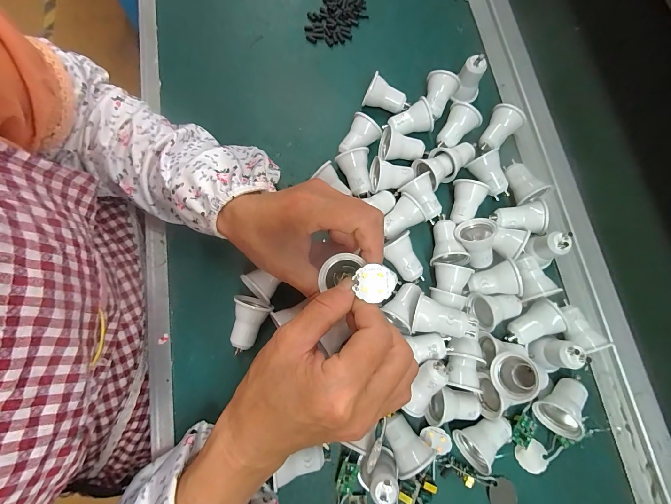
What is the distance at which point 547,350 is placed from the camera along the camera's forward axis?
10.30 inches

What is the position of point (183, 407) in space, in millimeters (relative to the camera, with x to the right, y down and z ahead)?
(-129, 131, 263)

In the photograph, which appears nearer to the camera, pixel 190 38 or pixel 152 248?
pixel 152 248

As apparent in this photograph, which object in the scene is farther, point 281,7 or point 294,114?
point 281,7

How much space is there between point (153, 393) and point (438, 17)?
1.627ft

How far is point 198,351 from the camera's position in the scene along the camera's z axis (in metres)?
0.277

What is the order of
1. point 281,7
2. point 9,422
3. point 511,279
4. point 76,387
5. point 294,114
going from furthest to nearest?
point 281,7
point 294,114
point 511,279
point 76,387
point 9,422

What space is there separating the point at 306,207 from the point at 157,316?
192 mm

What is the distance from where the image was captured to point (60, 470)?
171 millimetres

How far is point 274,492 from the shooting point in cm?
23.3

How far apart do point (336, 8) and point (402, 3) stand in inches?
3.21

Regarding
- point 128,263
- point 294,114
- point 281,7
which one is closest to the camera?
point 128,263

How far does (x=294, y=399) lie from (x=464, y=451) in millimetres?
189

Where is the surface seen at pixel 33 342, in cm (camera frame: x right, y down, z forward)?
(-15.0, 4.5, 15.5)

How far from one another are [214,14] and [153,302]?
0.338m

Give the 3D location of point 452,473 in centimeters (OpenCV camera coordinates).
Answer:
(9.3, 17.7, 25.0)

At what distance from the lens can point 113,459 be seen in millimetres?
302

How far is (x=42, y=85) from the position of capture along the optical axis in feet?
0.684

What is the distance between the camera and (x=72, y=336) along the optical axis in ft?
0.563

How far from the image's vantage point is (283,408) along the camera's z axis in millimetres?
151

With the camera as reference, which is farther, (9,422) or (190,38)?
(190,38)

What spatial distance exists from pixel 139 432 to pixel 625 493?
0.426 m

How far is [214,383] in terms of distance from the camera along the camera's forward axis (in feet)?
0.891
